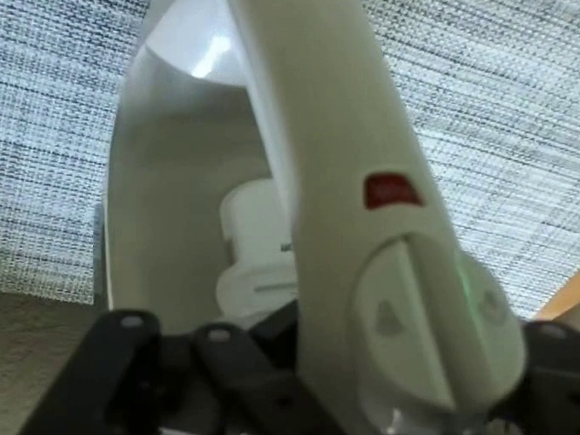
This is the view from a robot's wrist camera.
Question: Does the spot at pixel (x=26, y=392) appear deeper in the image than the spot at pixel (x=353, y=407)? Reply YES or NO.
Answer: YES

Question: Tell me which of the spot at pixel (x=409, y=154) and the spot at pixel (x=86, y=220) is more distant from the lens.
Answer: the spot at pixel (x=86, y=220)

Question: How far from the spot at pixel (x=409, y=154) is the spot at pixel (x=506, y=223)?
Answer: roughly 25 centimetres

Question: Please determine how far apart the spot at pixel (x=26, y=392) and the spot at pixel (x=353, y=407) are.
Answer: roughly 29 centimetres

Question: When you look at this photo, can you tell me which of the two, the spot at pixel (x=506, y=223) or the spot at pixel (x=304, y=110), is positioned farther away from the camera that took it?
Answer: the spot at pixel (x=506, y=223)

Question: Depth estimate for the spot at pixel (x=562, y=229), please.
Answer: roughly 38 centimetres

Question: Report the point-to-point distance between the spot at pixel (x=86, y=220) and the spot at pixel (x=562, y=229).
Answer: roughly 27 centimetres

